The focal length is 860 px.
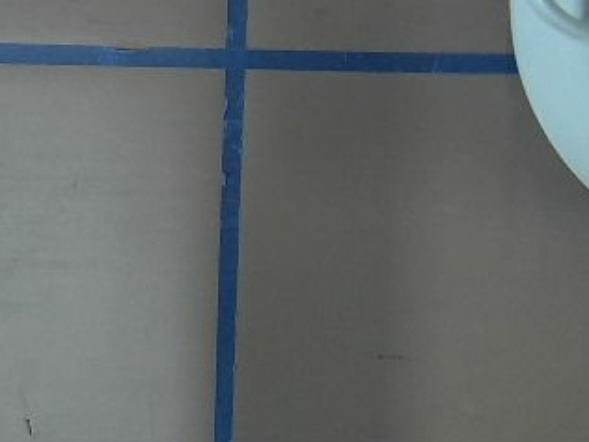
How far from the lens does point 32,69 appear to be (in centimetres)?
40.9

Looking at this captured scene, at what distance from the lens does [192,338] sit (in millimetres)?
447

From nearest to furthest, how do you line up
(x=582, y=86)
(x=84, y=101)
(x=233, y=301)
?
(x=582, y=86)
(x=84, y=101)
(x=233, y=301)

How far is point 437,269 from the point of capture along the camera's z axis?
454mm

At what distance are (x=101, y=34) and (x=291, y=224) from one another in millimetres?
134

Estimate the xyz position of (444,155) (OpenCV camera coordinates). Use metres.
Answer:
(0.074, -0.033, 0.443)

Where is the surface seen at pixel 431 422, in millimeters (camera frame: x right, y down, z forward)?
(72, 107, 472)

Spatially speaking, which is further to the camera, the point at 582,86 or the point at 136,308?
the point at 136,308

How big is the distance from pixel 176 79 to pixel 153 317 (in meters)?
0.123

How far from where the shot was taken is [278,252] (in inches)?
17.44

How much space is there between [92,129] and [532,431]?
0.923ft

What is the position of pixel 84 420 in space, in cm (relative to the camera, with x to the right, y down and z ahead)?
(-11.1, 10.6, 45.0)

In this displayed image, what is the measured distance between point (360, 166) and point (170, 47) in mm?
112

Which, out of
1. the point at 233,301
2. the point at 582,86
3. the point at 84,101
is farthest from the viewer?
the point at 233,301

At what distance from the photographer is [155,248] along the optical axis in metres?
0.435

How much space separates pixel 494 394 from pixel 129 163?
0.746ft

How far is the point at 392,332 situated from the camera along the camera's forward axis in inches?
18.07

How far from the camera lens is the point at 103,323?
1.443 feet

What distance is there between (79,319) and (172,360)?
0.174 ft

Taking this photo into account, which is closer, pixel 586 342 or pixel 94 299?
pixel 94 299

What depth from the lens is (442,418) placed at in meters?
0.472

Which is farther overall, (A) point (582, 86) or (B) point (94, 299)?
(B) point (94, 299)

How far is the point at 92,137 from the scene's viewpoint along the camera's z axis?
42.0cm
